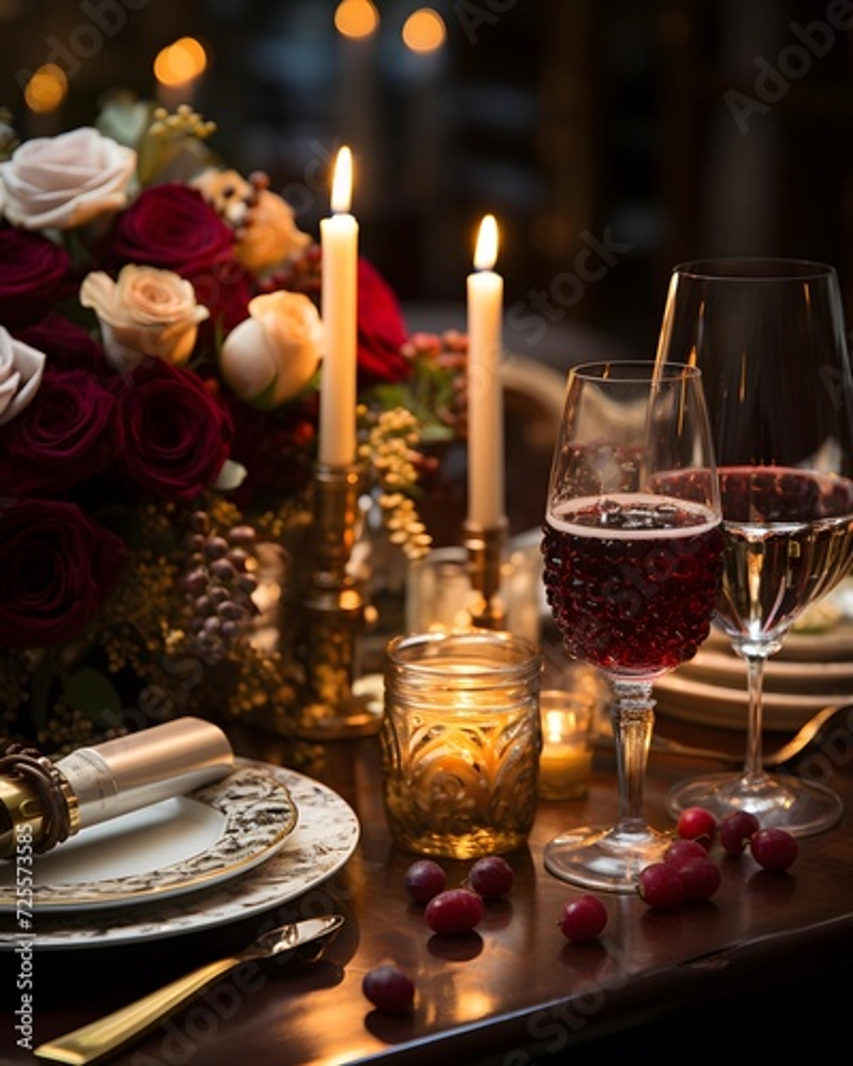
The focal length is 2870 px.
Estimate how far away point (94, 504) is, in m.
1.168
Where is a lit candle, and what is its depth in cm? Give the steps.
Pixel: (338, 322)
Edge pixels: (338, 463), (342, 148)
Span in the image = sqrt((342 - 338)^2 + (463 - 148)^2) = 315 px
Actual span ≈ 13.2 cm
Distance from the camera = focal length * actual span / span in the image = 2870 * 13.2 / 315 = 120.3 cm
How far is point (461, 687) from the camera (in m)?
1.068
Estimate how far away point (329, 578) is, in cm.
122.2
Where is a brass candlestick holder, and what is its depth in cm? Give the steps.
Pixel: (333, 612)
Edge pixels: (333, 467), (333, 738)
Span in the image = 738 - 467 = 271 px
Actual span ≈ 11.5 cm
Distance from the camera = focal length * actual span / span in the image = 2870 * 11.5 / 271 = 121.8 cm
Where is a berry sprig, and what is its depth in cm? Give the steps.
Pixel: (218, 587)
Edge pixels: (207, 514), (214, 664)
Span in the image = sqrt((214 - 207)^2 + (664 - 514)^2) = 150 px
Actual span ≈ 6.0 cm
Distance from the camera = focal length * actual span / span in the image = 2870 * 6.0 / 150 = 114.8 cm
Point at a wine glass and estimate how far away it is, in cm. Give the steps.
Pixel: (632, 574)
Edge pixels: (615, 890), (640, 365)
Span in the image = sqrt((640 - 615)^2 + (890 - 365)^2) = 526 px
Actual span ≈ 19.1 cm
Distance from the camera = focal length * actual span / span in the image = 2870 * 19.1 / 526 = 104.2 cm
